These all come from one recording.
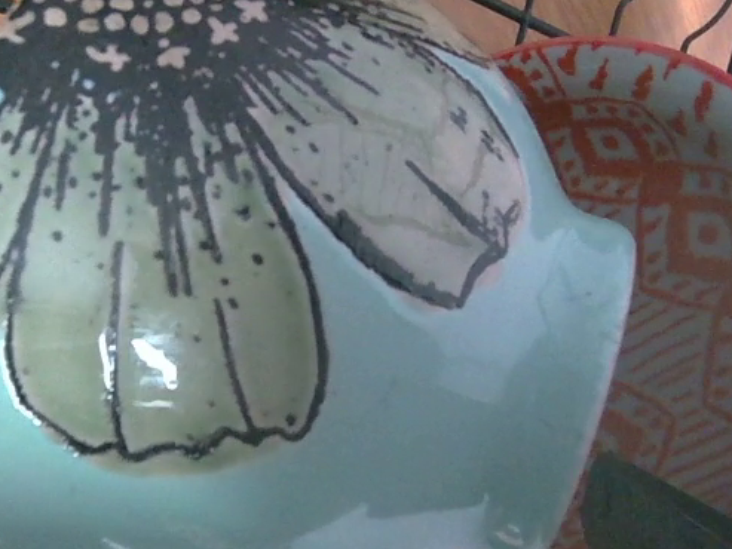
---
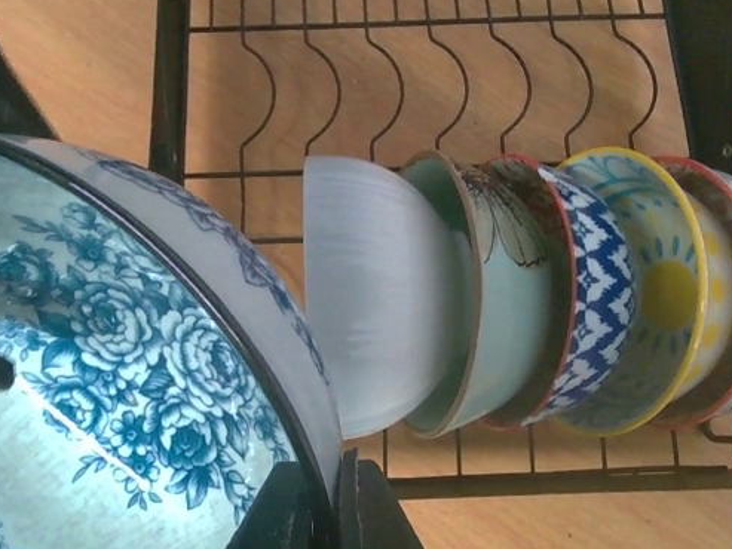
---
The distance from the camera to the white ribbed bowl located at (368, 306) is 20.1 cm.
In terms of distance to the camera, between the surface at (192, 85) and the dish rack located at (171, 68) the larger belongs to the surface at (192, 85).
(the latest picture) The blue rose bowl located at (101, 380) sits 14.1 cm from the camera.
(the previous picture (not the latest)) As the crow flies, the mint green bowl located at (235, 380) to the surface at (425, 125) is 3.6 cm.
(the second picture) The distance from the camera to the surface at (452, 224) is 24.6 cm.
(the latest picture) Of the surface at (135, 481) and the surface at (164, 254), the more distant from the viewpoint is the surface at (135, 481).
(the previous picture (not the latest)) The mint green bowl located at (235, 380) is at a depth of 5.9 cm.
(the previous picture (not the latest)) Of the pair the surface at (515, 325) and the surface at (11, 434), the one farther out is the surface at (515, 325).
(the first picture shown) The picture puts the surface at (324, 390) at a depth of 6.3 cm.
